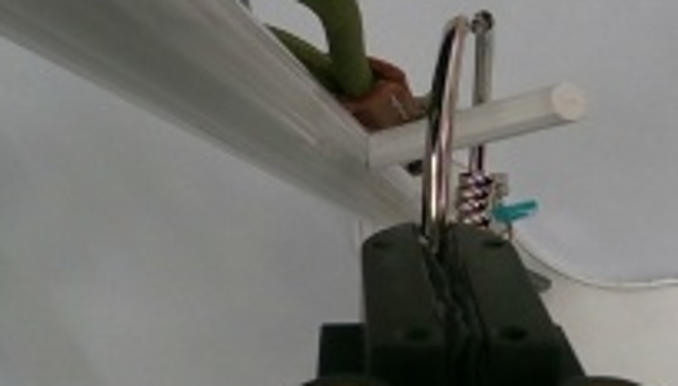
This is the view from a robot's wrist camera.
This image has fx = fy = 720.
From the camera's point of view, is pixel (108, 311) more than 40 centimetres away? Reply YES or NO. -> NO
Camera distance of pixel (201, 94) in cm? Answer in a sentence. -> From where the picture was taken, pixel (201, 94) is about 10.1 centimetres away.
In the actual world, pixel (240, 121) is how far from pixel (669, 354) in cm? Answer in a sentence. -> The segment joining pixel (240, 121) and pixel (669, 354) has a length of 20.4 centimetres.
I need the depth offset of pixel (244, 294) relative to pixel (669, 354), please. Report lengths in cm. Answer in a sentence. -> Taking pixel (669, 354) as the reference, pixel (244, 294) is farther away by 6.2 centimetres.
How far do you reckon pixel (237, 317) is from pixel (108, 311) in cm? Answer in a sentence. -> The segment joining pixel (237, 317) and pixel (108, 311) has a length of 6.5 centimetres.
